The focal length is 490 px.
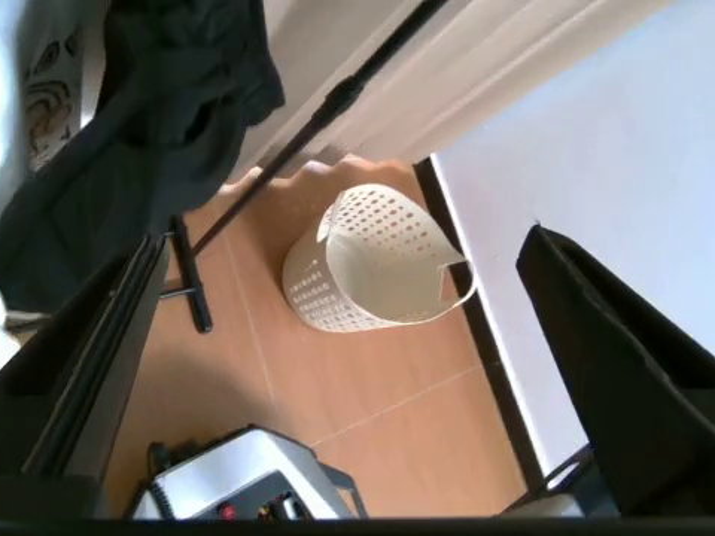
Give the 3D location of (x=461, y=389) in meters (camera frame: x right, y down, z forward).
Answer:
(0.360, 0.430, 1.754)

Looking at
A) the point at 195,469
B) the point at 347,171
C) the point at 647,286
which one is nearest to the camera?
the point at 195,469

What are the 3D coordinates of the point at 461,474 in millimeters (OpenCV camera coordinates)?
(338, 685, 1636)

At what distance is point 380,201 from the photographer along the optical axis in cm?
141.1

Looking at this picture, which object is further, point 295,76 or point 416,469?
point 416,469

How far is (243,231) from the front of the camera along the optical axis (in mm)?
1472

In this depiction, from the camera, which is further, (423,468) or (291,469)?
(423,468)

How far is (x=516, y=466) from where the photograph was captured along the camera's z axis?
5.848 feet

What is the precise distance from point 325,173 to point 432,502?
3.763 ft

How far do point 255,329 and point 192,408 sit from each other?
283 millimetres

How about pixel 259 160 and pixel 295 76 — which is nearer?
pixel 295 76

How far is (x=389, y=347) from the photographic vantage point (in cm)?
163.0

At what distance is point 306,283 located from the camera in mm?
1329

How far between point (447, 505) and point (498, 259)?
82.2cm

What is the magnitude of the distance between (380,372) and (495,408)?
525 millimetres

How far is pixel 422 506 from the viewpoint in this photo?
150.8 cm

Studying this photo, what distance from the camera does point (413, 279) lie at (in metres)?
1.52

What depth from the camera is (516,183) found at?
1598mm

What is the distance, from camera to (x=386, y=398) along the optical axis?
1.56m

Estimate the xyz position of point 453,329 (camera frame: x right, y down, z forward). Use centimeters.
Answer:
(34.7, 22.8, 182.7)

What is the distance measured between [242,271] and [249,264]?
3.5cm

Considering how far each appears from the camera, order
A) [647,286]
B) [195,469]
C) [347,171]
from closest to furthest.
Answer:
[195,469] < [647,286] < [347,171]

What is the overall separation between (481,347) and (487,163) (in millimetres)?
675
